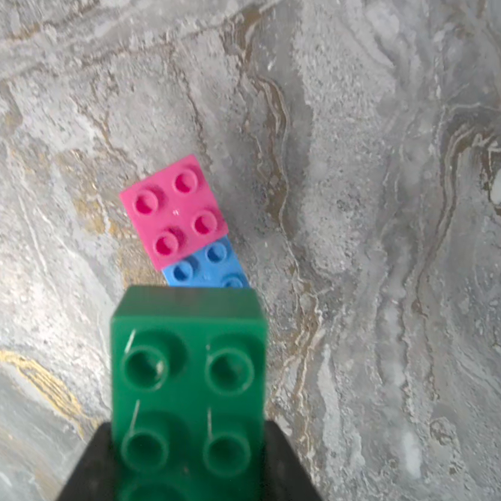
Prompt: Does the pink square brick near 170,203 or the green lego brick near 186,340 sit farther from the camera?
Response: the pink square brick

